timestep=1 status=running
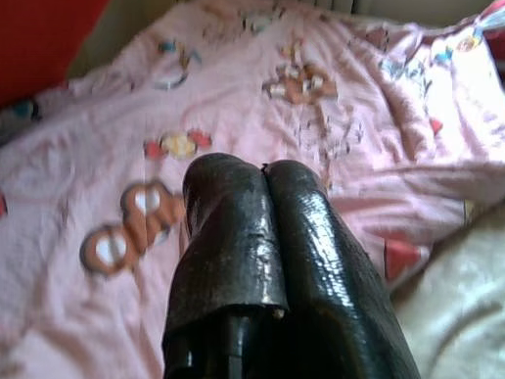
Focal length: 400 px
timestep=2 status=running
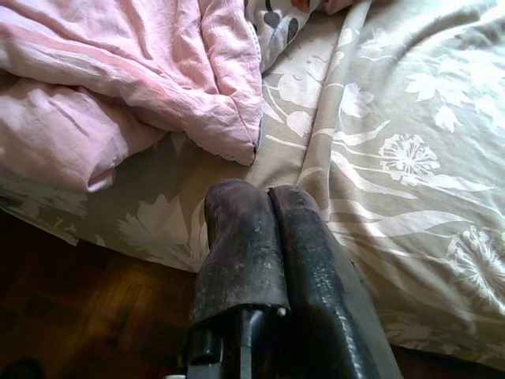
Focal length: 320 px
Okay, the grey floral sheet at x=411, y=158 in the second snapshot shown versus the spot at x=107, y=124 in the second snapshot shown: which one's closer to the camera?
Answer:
The spot at x=107, y=124 in the second snapshot shown.
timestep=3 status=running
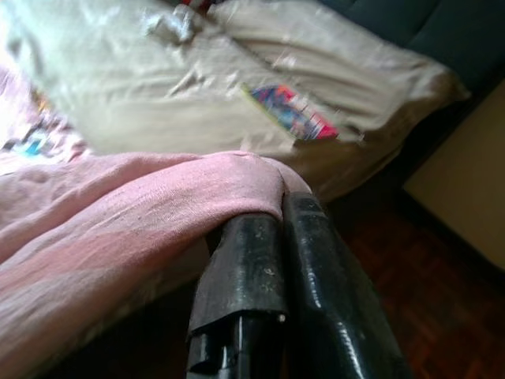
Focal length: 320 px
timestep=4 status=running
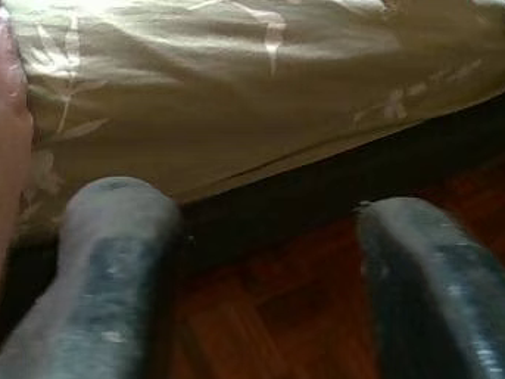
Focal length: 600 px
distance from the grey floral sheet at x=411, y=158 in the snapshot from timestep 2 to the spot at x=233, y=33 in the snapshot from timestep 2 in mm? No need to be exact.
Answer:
Approximately 201 mm.
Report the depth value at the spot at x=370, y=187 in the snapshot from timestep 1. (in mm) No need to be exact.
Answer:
Approximately 524 mm.
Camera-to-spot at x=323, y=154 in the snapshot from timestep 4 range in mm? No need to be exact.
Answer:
Approximately 740 mm.
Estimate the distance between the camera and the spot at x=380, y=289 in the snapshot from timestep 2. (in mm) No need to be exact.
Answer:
Approximately 298 mm.
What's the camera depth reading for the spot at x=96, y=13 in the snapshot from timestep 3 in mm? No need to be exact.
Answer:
Approximately 837 mm.
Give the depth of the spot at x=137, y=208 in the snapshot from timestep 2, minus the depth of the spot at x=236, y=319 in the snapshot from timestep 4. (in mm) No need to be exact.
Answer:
-594 mm.
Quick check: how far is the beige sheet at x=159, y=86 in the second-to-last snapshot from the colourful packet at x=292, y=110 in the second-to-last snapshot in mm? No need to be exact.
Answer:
Approximately 312 mm.
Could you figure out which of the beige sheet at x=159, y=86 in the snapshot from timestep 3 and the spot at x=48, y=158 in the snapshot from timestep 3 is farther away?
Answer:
The beige sheet at x=159, y=86 in the snapshot from timestep 3.
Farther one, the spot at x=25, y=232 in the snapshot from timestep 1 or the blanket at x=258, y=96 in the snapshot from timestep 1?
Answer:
The blanket at x=258, y=96 in the snapshot from timestep 1.
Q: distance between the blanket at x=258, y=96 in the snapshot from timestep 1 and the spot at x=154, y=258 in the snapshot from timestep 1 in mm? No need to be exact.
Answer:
Approximately 472 mm.
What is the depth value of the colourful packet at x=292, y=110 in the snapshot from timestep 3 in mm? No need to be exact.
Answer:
Approximately 762 mm.
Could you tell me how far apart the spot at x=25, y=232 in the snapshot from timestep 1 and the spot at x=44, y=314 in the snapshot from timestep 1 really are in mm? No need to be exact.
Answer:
Approximately 126 mm.
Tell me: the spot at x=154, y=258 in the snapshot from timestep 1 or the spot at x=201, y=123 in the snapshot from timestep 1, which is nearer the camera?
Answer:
The spot at x=154, y=258 in the snapshot from timestep 1.
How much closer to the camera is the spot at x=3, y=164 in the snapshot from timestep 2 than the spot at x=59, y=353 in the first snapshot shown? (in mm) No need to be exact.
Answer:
102 mm.
